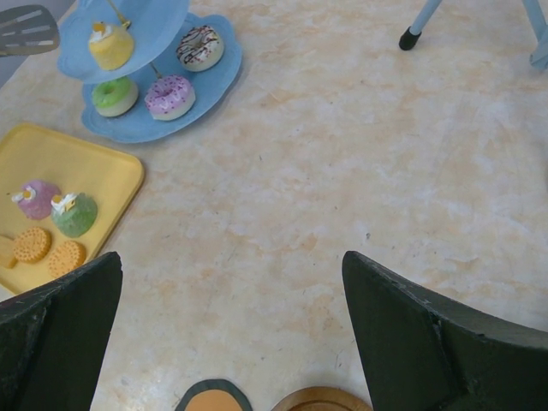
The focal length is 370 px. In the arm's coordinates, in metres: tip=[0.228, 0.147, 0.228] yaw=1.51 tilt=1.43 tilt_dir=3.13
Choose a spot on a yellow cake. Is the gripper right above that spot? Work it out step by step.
Yellow cake: pixel (111, 40)
Where the gripper would land: (307, 354)
Gap right in the picture ≈ -0.184 m
Gap up in the picture ≈ 0.340 m
Picture right, in the arm's axes = (cos(yaw), sin(yaw)) = (cos(1.51), sin(1.51)) = (0.061, 0.998)
Picture up, in the arm's axes = (-sin(yaw), cos(yaw)) = (-0.998, 0.061)
Move = gap right × picture right + gap up × picture up = -0.184 × (0.061, 0.998) + 0.340 × (-0.998, 0.061) = (-0.351, -0.163) m
Target = tip + move = (0.228, 0.147) + (-0.351, -0.163) = (-0.123, -0.016) m
Distance to move = √((-0.351)² + (-0.163)²) = 0.387 m
Lined up (within 0.02 m)? 0.387 ≥ 0.02, so no
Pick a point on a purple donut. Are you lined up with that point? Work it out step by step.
Purple donut: pixel (172, 89)
Where the gripper would land: (307, 354)
Gap right in the picture ≈ -0.145 m
Gap up in the picture ≈ 0.336 m
Picture right, in the arm's axes = (cos(yaw), sin(yaw)) = (cos(1.51), sin(1.51)) = (0.061, 0.998)
Picture up, in the arm's axes = (-sin(yaw), cos(yaw)) = (-0.998, 0.061)
Move = gap right × picture right + gap up × picture up = -0.145 × (0.061, 0.998) + 0.336 × (-0.998, 0.061) = (-0.344, -0.124) m
Target = tip + move = (0.228, 0.147) + (-0.344, -0.124) = (-0.116, 0.023) m
Distance to move = √((-0.344)² + (-0.124)²) = 0.366 m
Lined up (within 0.02 m)? 0.366 ≥ 0.02, so no
